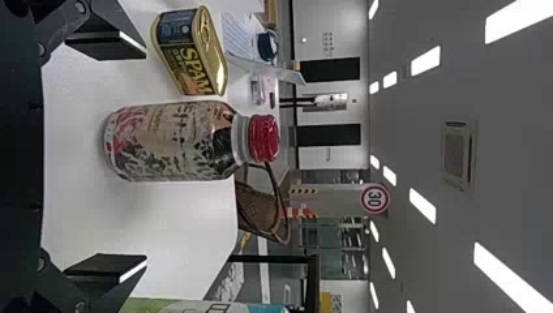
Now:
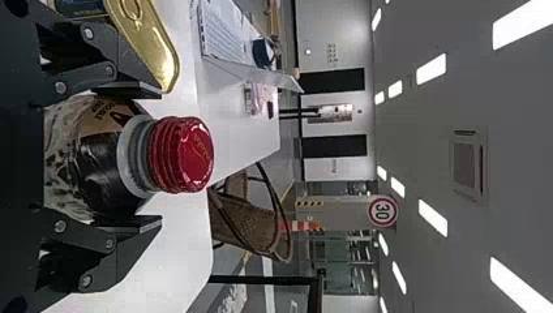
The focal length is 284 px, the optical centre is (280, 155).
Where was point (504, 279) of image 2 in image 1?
[485, 262]
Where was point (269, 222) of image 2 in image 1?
[270, 205]
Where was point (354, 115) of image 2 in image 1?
[348, 104]
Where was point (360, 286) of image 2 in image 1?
[351, 271]
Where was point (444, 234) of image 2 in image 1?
[432, 221]
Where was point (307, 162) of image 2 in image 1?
[301, 150]
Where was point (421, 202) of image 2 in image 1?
[412, 191]
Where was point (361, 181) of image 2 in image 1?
[355, 170]
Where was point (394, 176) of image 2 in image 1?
[386, 165]
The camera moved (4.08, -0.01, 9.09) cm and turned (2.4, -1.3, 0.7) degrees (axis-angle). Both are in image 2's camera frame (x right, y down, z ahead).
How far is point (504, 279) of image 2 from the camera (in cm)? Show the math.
Same point in image 1: (485, 262)
Lens distortion: small
With the camera's turn undone = (485, 262) rotated by (-2.4, 1.3, -0.7) degrees = (500, 275)
Parallax in x = 500 - 504 = -4 px, too small to triangulate
Depth by eye ≈ 278.4 cm
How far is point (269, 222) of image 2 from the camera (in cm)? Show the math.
Same point in image 1: (270, 205)
Lens distortion: small
With the camera's turn undone = (270, 205) rotated by (-2.4, 1.3, -0.7) degrees = (277, 217)
Parallax in x = 277 - 269 = 8 px, too small to triangulate
Depth by eye ≈ 139.0 cm
